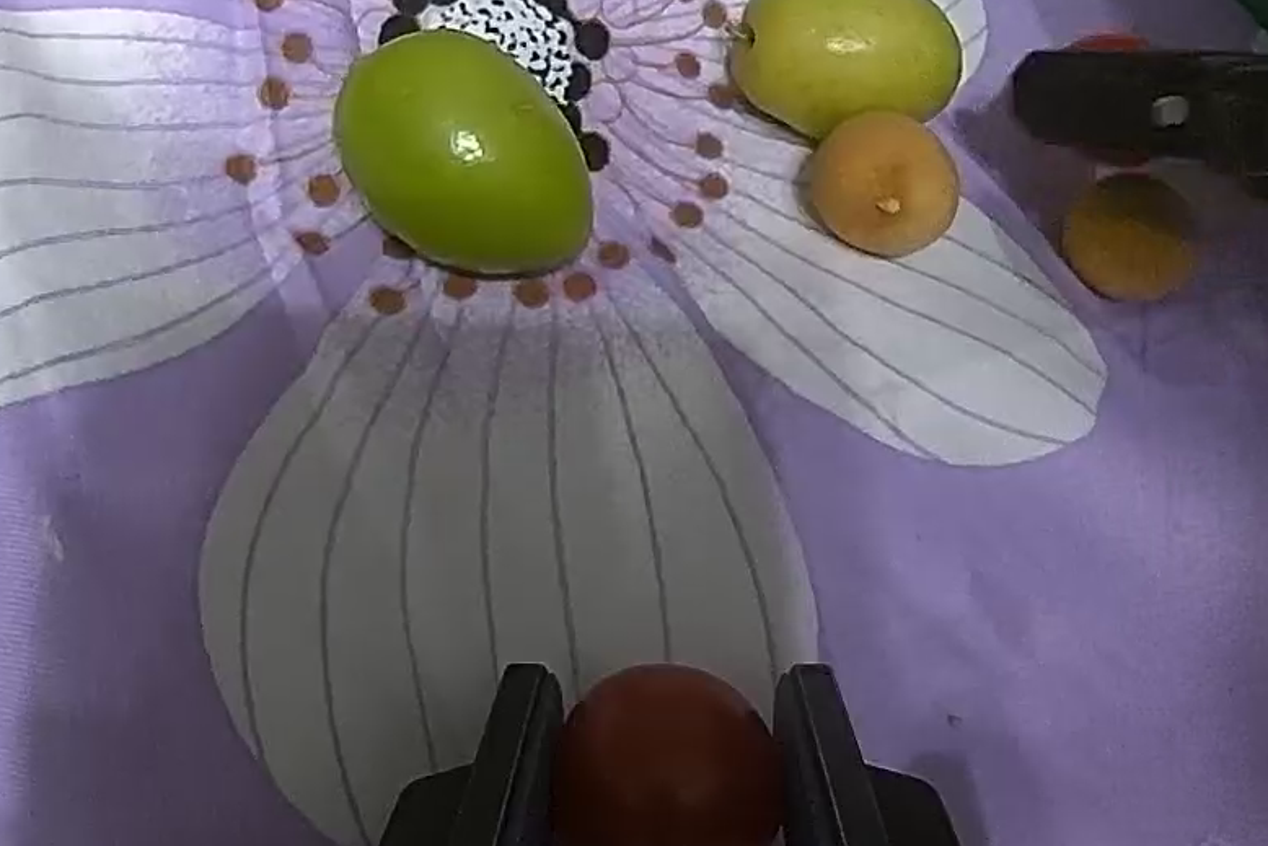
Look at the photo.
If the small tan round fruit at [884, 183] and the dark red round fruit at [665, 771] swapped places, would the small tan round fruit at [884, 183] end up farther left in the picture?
yes

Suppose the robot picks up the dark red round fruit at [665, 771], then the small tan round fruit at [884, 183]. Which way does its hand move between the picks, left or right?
right

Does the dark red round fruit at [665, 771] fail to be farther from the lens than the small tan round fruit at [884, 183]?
yes

